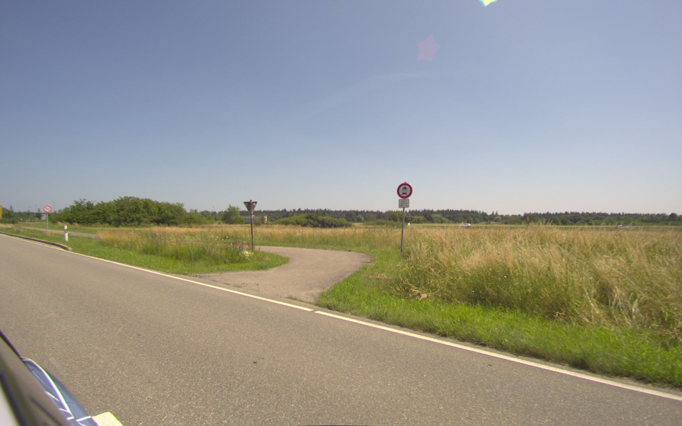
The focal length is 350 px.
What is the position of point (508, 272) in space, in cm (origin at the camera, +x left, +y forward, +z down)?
(-329, 675, 112)

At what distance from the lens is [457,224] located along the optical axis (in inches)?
581

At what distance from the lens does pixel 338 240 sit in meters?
21.5

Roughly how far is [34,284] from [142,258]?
22.7ft

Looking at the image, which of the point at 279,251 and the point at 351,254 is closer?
the point at 351,254

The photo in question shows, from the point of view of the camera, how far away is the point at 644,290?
5961 millimetres

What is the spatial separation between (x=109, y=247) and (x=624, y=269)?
21530mm

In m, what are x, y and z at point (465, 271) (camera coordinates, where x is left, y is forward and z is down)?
(-2.60, 7.12, 1.16)

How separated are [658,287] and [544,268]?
5.38ft

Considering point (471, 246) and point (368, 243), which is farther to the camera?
point (368, 243)

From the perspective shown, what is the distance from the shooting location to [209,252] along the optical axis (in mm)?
13266

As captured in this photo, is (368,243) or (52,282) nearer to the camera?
(52,282)

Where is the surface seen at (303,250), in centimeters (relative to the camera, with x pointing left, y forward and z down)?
(174, 1943, 205)

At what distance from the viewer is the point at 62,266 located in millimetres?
12103

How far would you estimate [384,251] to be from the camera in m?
16.7

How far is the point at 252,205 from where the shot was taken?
1414 cm

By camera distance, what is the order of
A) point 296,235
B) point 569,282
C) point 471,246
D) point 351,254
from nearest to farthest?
point 569,282, point 471,246, point 351,254, point 296,235

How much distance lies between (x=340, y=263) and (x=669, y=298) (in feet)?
31.0

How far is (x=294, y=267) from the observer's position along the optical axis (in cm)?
1246

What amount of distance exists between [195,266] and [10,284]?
5.08 metres

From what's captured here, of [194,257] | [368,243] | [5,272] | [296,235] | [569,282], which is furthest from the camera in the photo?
[296,235]

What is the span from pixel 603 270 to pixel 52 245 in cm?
2772

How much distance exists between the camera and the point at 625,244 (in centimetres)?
850
